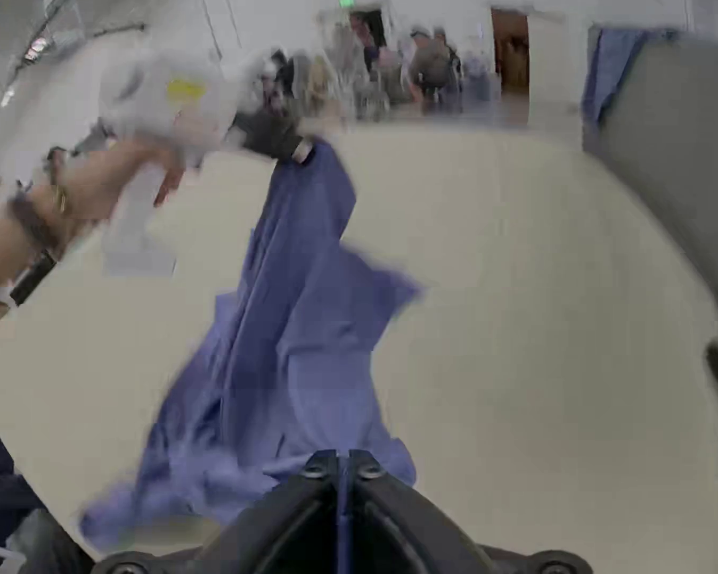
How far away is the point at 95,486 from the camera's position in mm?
230

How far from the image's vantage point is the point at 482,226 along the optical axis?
531mm

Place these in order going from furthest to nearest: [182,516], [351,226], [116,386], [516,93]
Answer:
[516,93] → [351,226] → [116,386] → [182,516]

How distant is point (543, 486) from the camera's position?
211 mm

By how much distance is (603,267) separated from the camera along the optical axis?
0.416 meters

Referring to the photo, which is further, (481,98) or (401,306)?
(481,98)

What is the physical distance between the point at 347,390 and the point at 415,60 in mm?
4229

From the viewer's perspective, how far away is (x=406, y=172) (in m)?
0.763

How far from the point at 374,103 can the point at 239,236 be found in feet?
12.653

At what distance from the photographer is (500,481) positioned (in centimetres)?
22.5

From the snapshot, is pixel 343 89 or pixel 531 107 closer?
pixel 343 89

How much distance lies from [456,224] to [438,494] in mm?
452

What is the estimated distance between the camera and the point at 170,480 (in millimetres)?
246

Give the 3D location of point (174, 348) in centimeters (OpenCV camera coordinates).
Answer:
(-28.0, 8.8, 39.7)

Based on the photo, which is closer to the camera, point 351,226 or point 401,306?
point 401,306

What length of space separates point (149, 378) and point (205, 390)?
11.2cm

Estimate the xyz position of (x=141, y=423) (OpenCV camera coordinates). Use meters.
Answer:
(-0.287, 0.174, 0.302)

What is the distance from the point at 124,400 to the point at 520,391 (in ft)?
1.723

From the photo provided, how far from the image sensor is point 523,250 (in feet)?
1.536

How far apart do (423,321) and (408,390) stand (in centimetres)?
10.0

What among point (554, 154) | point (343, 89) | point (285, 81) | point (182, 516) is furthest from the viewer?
point (285, 81)

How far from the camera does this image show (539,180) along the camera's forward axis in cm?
67.7

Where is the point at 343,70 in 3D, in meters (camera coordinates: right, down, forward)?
(-0.137, -2.628, 3.091)
